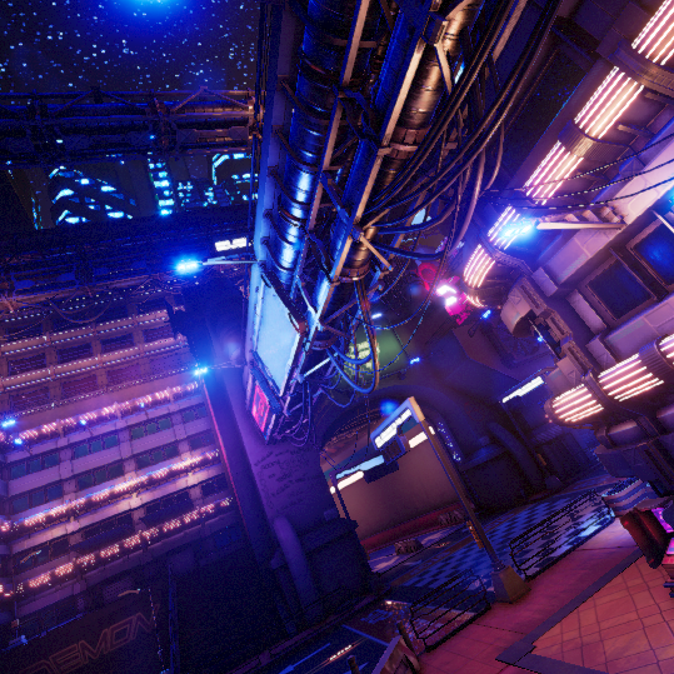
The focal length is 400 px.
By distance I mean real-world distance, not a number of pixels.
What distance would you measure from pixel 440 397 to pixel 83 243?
47.7 m

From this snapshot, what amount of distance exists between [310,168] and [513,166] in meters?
5.91

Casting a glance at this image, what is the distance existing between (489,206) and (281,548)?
77.8ft

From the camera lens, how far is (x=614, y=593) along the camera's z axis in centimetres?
1067

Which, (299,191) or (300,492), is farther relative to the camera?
(300,492)

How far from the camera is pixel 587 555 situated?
14062 mm

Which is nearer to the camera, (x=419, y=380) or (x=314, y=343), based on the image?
(x=314, y=343)

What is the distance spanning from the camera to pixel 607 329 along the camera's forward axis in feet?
32.6

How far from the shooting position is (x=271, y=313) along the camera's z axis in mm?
16917

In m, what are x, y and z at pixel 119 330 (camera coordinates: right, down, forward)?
(-28.53, -0.99, 52.50)

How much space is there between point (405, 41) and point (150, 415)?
41848 millimetres

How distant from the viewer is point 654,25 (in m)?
6.70

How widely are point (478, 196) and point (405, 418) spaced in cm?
1056

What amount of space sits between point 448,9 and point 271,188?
8.84 metres

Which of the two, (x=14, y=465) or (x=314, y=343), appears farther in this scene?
(x=14, y=465)

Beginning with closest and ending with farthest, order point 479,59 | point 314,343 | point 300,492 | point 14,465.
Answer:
point 479,59
point 314,343
point 300,492
point 14,465

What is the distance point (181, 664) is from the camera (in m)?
24.1

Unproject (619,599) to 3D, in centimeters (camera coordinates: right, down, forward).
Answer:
(696, 642, 1025)

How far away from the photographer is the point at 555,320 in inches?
411

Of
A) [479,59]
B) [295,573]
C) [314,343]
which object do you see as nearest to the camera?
[479,59]

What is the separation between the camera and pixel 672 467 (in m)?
8.83

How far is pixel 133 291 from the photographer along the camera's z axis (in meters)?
51.5

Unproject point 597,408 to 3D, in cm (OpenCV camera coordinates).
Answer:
(639, 172, 995)
